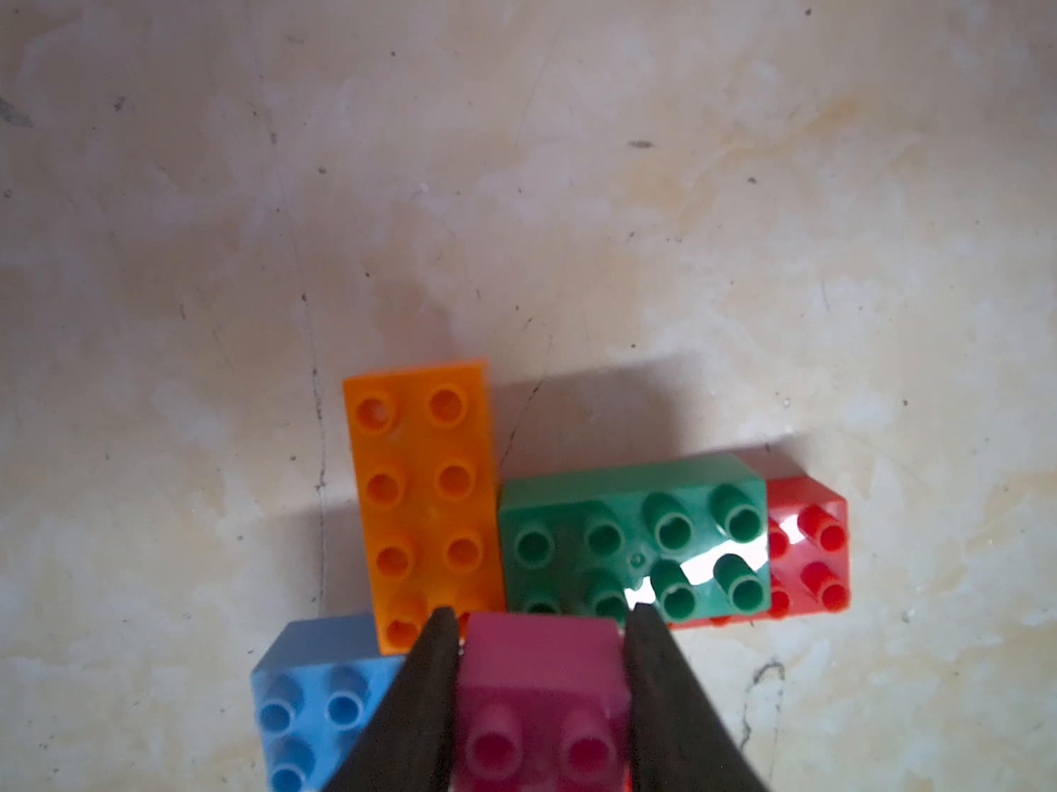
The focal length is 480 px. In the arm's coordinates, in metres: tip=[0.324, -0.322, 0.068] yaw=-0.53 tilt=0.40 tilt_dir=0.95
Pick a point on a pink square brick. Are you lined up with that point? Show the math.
Pink square brick: at (540, 686)
Where the gripper would land: (537, 632)
Offset right in the picture: about 0.000 m
Offset up in the picture: about 0.004 m
Picture right, in the arm's axes = (cos(yaw), sin(yaw)) = (cos(-0.53), sin(-0.53)) = (0.863, -0.506)
Picture up, in the arm's axes = (-sin(yaw), cos(yaw)) = (0.506, 0.863)
Move = offset right * picture right + offset up * picture up = 0.000 * (0.863, -0.506) + 0.004 * (0.506, 0.863) = (0.002, 0.003) m
New position = tip + move = (0.324, -0.322) + (0.002, 0.003) = (0.326, -0.319) m
Distance to move = sqrt(0.002^2 + 0.003^2) = 0.004 m
Lined up (within 0.02 m)? 0.004 < 0.02, so yes
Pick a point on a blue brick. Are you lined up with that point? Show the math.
Blue brick: at (308, 707)
Where the gripper would land: (537, 632)
Offset right in the picture: about -0.055 m
Offset up in the picture: about -0.029 m
Picture right, in the arm's axes = (cos(yaw), sin(yaw)) = (cos(-0.53), sin(-0.53)) = (0.863, -0.506)
Picture up, in the arm's axes = (-sin(yaw), cos(yaw)) = (0.506, 0.863)
Move = offset right * picture right + offset up * picture up = -0.055 * (0.863, -0.506) + (-0.029) * (0.506, 0.863) = (-0.062, 0.003) m
New position = tip + move = (0.324, -0.322) + (-0.062, 0.003) = (0.262, -0.319) m
Distance to move = sqrt((-0.062)^2 + 0.003^2) = 0.062 m
Lined up (within 0.02 m)? 0.062 >= 0.02, so no
